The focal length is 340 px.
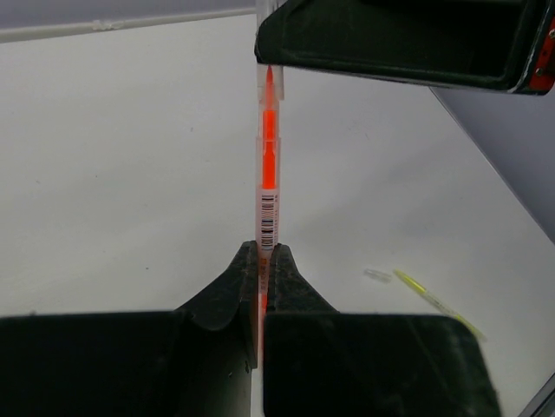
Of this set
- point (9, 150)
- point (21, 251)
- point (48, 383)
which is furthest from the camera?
point (9, 150)

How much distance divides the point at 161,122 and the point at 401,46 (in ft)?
1.265

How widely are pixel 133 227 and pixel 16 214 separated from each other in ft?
0.370

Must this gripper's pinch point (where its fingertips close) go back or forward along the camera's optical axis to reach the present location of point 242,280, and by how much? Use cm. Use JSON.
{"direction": "back", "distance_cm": 4.9}

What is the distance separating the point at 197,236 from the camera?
1.268 ft

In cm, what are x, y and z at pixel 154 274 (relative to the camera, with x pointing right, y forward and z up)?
(-13.1, 35.5, -6.4)

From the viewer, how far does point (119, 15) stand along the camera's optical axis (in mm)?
493

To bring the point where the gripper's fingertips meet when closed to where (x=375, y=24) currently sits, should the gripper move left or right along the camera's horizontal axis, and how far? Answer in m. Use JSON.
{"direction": "right", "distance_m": 0.036}

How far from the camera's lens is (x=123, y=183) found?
38.7 centimetres

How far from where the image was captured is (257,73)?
1.577 feet

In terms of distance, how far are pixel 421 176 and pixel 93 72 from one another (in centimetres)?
49.6

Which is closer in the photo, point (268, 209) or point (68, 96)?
point (268, 209)

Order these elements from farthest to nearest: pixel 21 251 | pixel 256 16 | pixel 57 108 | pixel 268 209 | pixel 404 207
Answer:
1. pixel 256 16
2. pixel 404 207
3. pixel 57 108
4. pixel 21 251
5. pixel 268 209

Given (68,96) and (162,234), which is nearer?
(162,234)

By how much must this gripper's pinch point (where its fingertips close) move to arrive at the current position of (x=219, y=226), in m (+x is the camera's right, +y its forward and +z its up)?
(-0.065, 0.250, 0.001)

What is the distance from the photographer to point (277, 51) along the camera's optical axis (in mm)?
110

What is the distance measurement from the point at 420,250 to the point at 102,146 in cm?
43.2

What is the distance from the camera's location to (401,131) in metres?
0.569

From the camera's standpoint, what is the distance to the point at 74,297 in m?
0.324

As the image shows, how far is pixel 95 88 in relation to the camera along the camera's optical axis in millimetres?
431

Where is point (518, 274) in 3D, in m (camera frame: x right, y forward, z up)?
(0.359, 0.506, -0.091)

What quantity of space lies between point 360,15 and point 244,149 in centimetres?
35.9

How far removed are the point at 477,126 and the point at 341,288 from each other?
1.488ft

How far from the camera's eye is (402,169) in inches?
20.86

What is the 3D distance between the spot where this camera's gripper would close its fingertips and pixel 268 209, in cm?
2.0

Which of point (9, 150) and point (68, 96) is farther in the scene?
point (68, 96)

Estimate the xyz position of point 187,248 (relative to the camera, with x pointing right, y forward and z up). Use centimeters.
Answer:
(-10.2, 37.7, -3.9)
